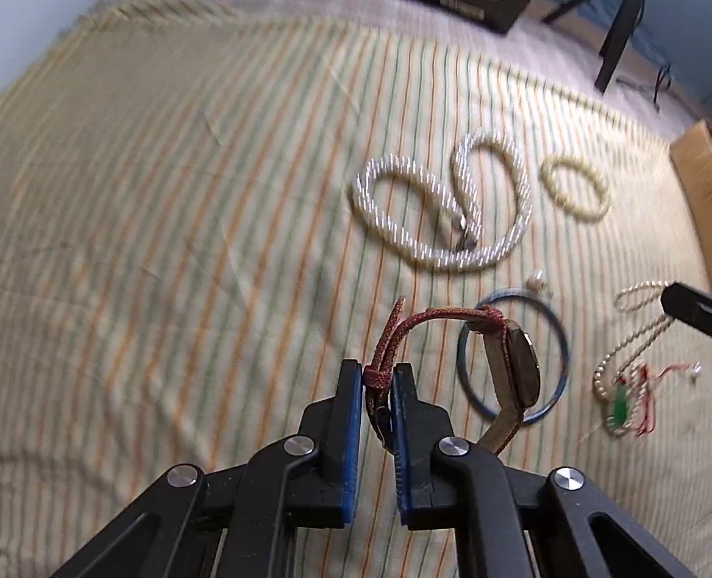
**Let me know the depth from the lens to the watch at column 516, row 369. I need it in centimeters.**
~11.4 cm

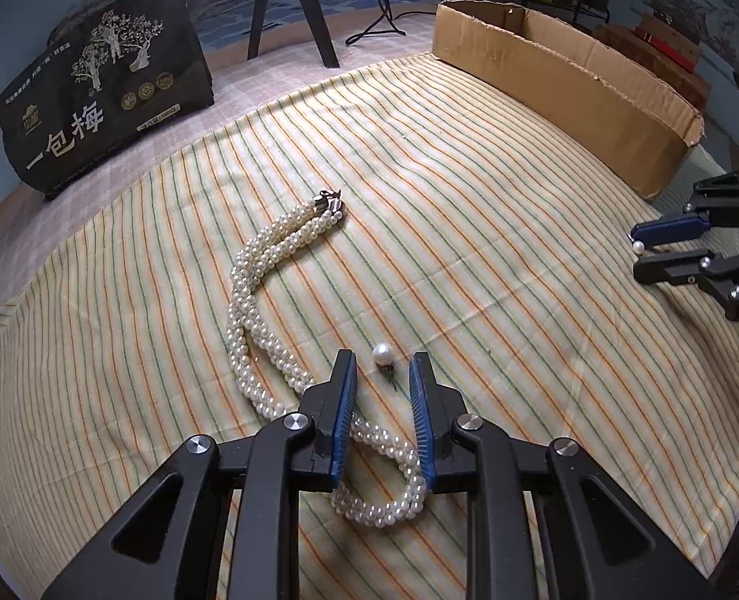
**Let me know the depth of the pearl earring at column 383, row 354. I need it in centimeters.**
~12.5 cm

